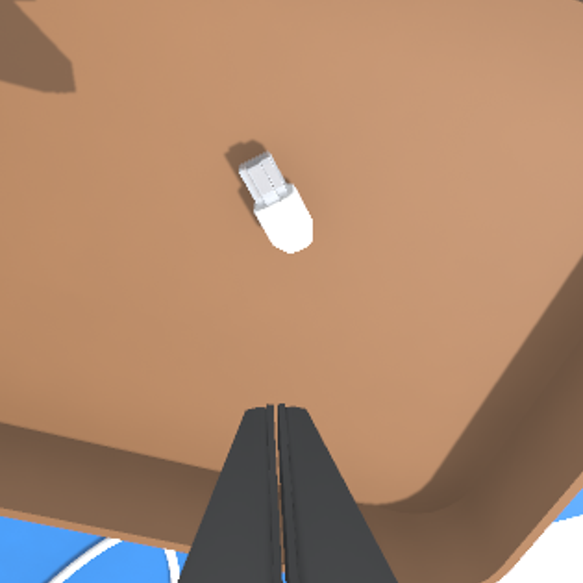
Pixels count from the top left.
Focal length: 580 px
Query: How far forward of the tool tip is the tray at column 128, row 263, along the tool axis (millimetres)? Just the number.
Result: 122
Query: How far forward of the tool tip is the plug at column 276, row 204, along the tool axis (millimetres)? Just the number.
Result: 107
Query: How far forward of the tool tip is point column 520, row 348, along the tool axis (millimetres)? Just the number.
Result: 118
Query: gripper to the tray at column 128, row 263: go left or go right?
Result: left
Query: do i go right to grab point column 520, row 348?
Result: Yep.
